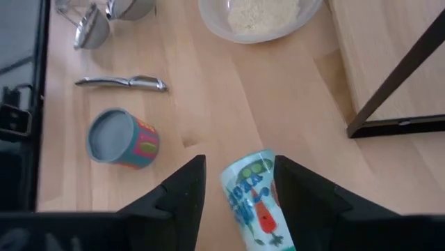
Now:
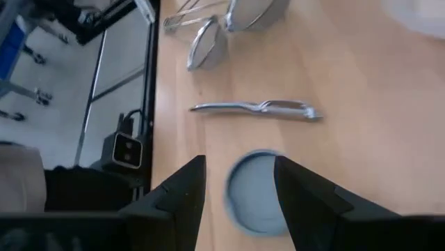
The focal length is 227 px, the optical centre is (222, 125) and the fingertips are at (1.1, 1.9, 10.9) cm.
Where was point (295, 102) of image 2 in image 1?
[152, 77]
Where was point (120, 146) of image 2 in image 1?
[5, 115]
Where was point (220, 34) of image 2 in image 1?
[101, 19]
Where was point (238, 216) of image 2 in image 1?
[95, 154]
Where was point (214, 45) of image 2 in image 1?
[94, 29]
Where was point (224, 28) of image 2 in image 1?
[105, 15]
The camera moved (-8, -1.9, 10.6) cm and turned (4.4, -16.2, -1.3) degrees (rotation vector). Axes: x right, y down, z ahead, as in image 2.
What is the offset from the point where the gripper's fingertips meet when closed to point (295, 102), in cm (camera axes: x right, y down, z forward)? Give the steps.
Same point in image 1: (152, 77)
Lens distortion: small
With the camera's turn undone = (152, 77) rotated by (-4.4, 16.2, 1.3) degrees = (220, 96)
Disparity in x = 220 - 295 = -75 px
Pixels from centre = 220 - 222 = -2 px
Depth = (focal length · move right - pixels from centre · move ahead) / disparity = (227 · (-8) - (-2) · 10.6) / (-75) = (-1816 - (-21.2)) / (-75) = -1794.8 / (-75) = 23.9 cm
Right of the camera = (x - centre x) · depth / focal length = (295 - 222) · 23.9 / 227 = 7.7 cm
Down from the camera = (y - centre y) · depth / focal length = (102 - 125) · 23.9 / 227 = -2.4 cm
Offset = (right, down, depth) - fingertips = (7.7, -2.4, 23.9) - (1.1, 1.9, 10.9) = (6.6, -4.3, 13.0) cm
Between the fingers? no
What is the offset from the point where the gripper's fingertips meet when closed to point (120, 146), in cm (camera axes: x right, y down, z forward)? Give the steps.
Same point in image 1: (5, 115)
Lens distortion: small, but the parallax is too slight for a reliable depth
Depth ≈ 29.4 cm
Right of the camera = (x - centre x) · depth / focal length = (120 - 222) · 29.4 / 227 = -13.2 cm
Down from the camera = (y - centre y) · depth / focal length = (146 - 125) · 29.4 / 227 = 2.7 cm
Offset = (right, down, depth) - fingertips = (-13.2, 2.7, 29.4) - (1.1, 1.9, 10.9) = (-14.3, 0.8, 18.5) cm
Between the fingers? no
